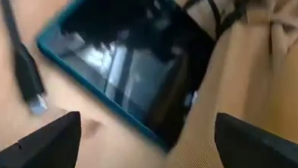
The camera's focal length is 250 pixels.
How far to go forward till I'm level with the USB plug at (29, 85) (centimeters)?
2.9cm
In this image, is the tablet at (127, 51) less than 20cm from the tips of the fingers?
Yes
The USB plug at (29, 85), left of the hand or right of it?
Left
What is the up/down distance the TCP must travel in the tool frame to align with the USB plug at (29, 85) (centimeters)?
Up by 0.6cm
